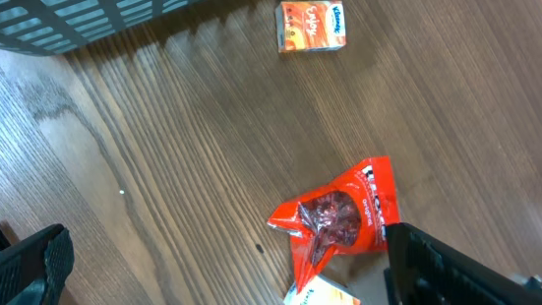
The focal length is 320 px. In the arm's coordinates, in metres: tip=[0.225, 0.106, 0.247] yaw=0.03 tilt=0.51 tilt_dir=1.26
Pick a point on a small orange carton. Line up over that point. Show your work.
Small orange carton: pixel (311, 20)
Spot straight below the gripper: (186, 163)
Offset right in the picture ≈ 0.133 m
Offset up in the picture ≈ 0.159 m
Picture right, in the arm's axes = (cos(yaw), sin(yaw)) = (cos(0.03), sin(0.03)) = (1.000, 0.030)
Picture up, in the arm's axes = (-sin(yaw), cos(yaw)) = (-0.030, 1.000)
Move = offset right × picture right + offset up × picture up = 0.133 × (1.000, 0.030) + 0.159 × (-0.030, 1.000) = (0.128, 0.163) m
Goal = tip + move = (0.225, 0.106) + (0.128, 0.163) = (0.353, 0.269) m
Distance to move = √(0.128² + 0.163²) = 0.207 m
Lined up to begin with (within 0.02 m)? 0.207 ≥ 0.02, so no
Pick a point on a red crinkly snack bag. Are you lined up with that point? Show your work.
Red crinkly snack bag: pixel (334, 220)
Spot straight below the gripper: (186, 163)
Offset right in the picture ≈ 0.155 m
Offset up in the picture ≈ -0.058 m
Picture right, in the arm's axes = (cos(yaw), sin(yaw)) = (cos(0.03), sin(0.03)) = (1.000, 0.030)
Picture up, in the arm's axes = (-sin(yaw), cos(yaw)) = (-0.030, 1.000)
Move = offset right × picture right + offset up × picture up = 0.155 × (1.000, 0.030) + (-0.058) × (-0.030, 1.000) = (0.157, -0.053) m
Goal = tip + move = (0.225, 0.106) + (0.157, -0.053) = (0.382, 0.053) m
Distance to move = √(0.157² + (-0.053)²) = 0.166 m
Lined up (within 0.02 m)? 0.166 ≥ 0.02, so no
